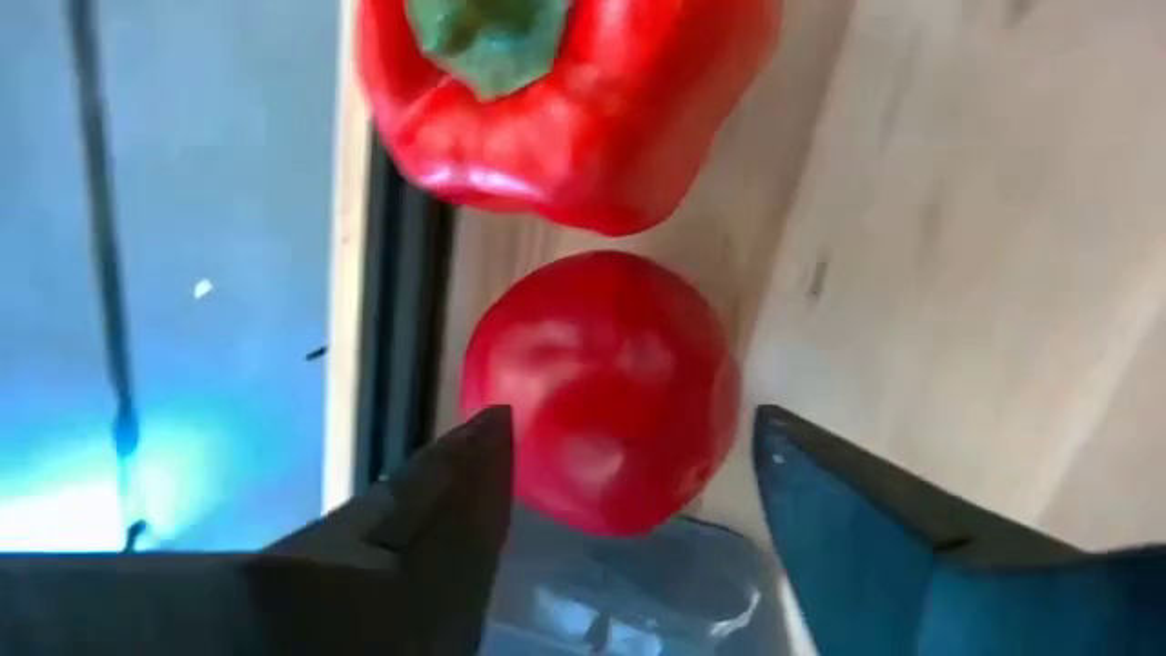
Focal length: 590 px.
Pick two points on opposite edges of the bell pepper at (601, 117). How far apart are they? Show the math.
Physical size ≈ 6.3 cm
Opposite edges: (374, 117), (724, 117)
Size in pixels = 724 − 374 = 350 px
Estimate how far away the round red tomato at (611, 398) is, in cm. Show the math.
Physical size ≈ 6.2 cm
Opposite edges: (531, 273), (682, 507)
Size in pixels = √((682 − 531)² + (507 − 273)²) = 278 px
Depth = focal length × physical size ÷ size in pixels = 590 × 6.2 ÷ 278 = 13.2 cm
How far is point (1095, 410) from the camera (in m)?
0.146
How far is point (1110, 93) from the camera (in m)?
0.126
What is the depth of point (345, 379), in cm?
18.6
